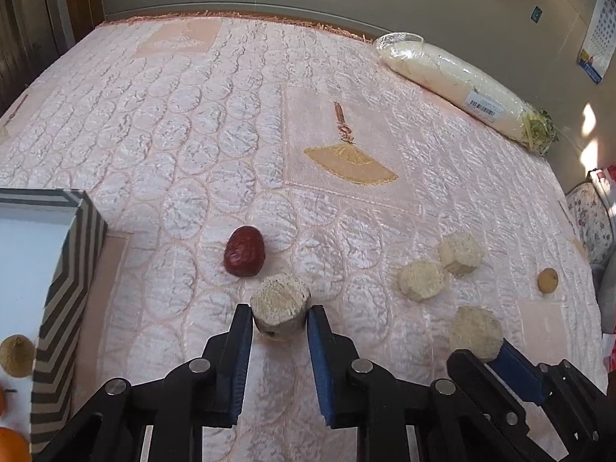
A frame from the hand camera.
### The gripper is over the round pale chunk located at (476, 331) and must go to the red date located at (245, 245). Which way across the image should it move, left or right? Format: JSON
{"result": "left"}

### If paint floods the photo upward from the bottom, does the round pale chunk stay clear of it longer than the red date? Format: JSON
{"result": "no"}

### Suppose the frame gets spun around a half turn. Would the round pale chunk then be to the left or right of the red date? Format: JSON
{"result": "left"}

